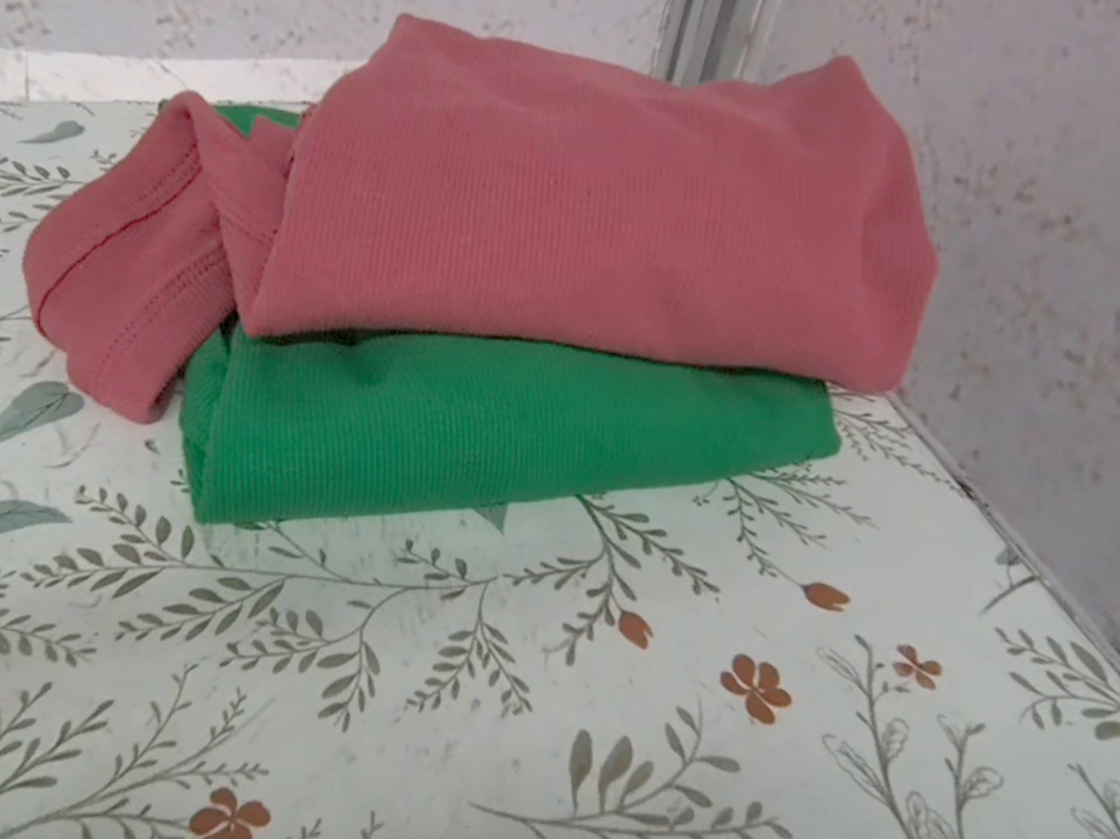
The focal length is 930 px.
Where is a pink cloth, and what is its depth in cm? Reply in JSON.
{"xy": [497, 188], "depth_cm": 23.7}
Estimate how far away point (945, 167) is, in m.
0.368
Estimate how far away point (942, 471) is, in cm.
29.5
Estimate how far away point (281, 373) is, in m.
0.245
